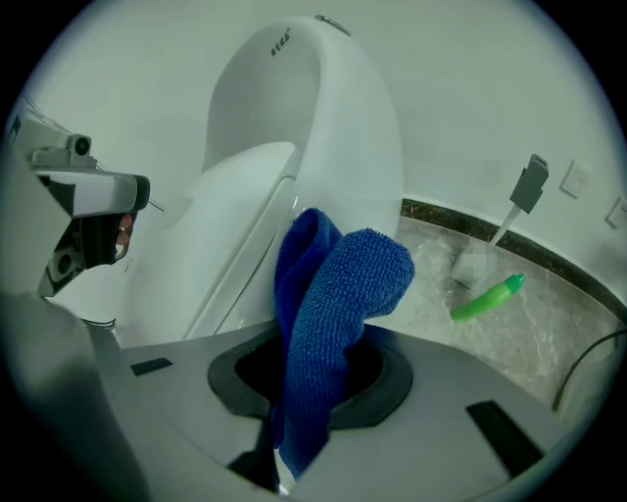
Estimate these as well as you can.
Input: Report the depth value at the spot at x=344, y=325.
Output: 6.1 cm
Input: Which is nearer to us in this shot, the cloth located at x=337, y=293 or the spot at x=445, y=293?
Output: The cloth located at x=337, y=293
Input: How far is the spot at x=336, y=297 from me, looking through this camera?
Output: 6.6 cm
Input: Along the viewing direction, how far away is the spot at x=317, y=334?
Output: 6.2 cm
Input: I want to know how far the spot at x=412, y=131 is from the camera.
Output: 33.2 cm
